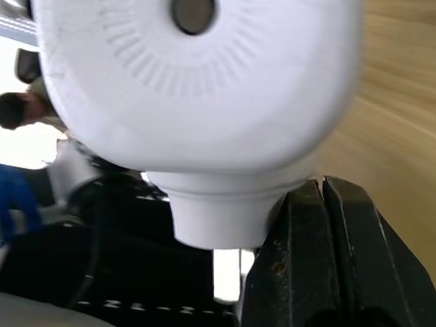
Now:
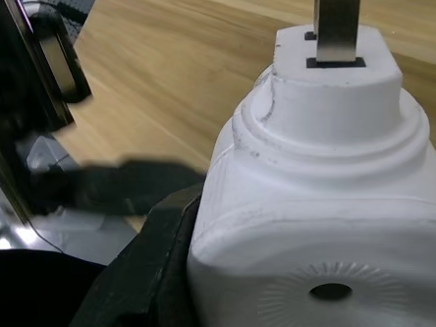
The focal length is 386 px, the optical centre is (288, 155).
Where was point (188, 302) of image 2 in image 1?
on the gripper
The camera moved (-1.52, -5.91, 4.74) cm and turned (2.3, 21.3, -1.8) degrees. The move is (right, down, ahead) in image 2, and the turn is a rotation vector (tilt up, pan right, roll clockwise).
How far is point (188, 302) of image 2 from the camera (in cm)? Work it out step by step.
Match in image 1: it moves with the camera, so can't triangulate
Estimated depth ≈ 7.1 cm
